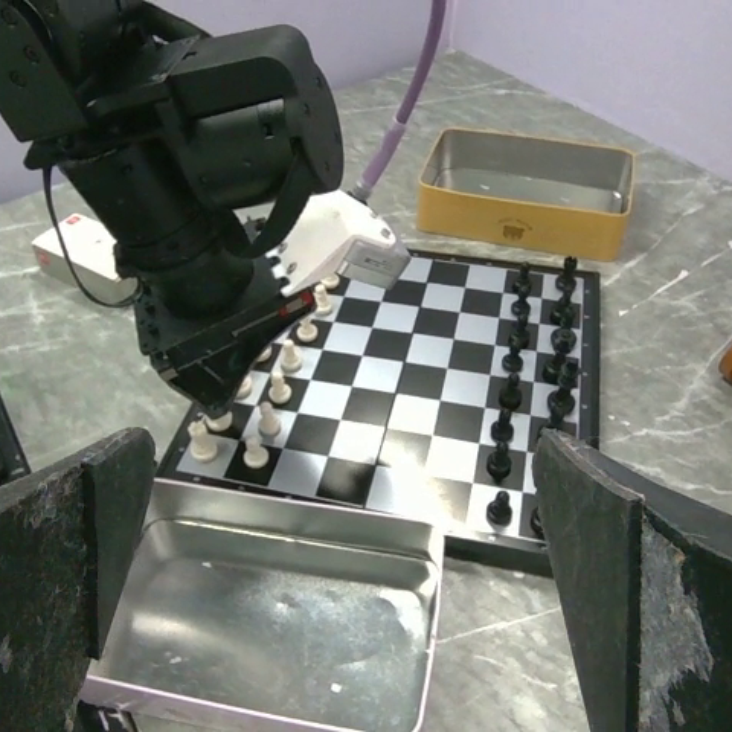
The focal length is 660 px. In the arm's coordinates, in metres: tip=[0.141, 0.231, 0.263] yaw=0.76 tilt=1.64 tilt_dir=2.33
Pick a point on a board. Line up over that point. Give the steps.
Board: pixel (380, 449)
Where the gripper would land: below the image
Error right in the image ≈ 0.009 m
Error up in the image ≈ 0.178 m
Image right, in the arm's axes = (cos(yaw), sin(yaw)) = (cos(0.76), sin(0.76)) = (0.725, 0.689)
Image up, in the arm's axes = (-sin(yaw), cos(yaw)) = (-0.689, 0.725)
Move = error right × image right + error up × image up = 0.009 × (0.725, 0.689) + 0.178 × (-0.689, 0.725) = (-0.116, 0.135) m
Target = tip + move = (0.141, 0.231) + (-0.116, 0.135) = (0.025, 0.366) m
Length of the move = √((-0.116)² + 0.135²) = 0.178 m
Already lined up (within 0.02 m)? 0.178 ≥ 0.02, so no
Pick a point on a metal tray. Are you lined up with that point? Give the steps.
Metal tray: pixel (272, 636)
Where the gripper would land: below the image
Error right in the image ≈ -0.055 m
Error up in the image ≈ 0.059 m
Image right, in the arm's axes = (cos(yaw), sin(yaw)) = (cos(0.76), sin(0.76)) = (0.725, 0.689)
Image up, in the arm's axes = (-sin(yaw), cos(yaw)) = (-0.689, 0.725)
Move = error right × image right + error up × image up = -0.055 × (0.725, 0.689) + 0.059 × (-0.689, 0.725) = (-0.081, 0.005) m
Target = tip + move = (0.141, 0.231) + (-0.081, 0.005) = (0.060, 0.236) m
Length of the move = √((-0.081)² + 0.005²) = 0.081 m
Lined up (within 0.02 m)? 0.081 ≥ 0.02, so no
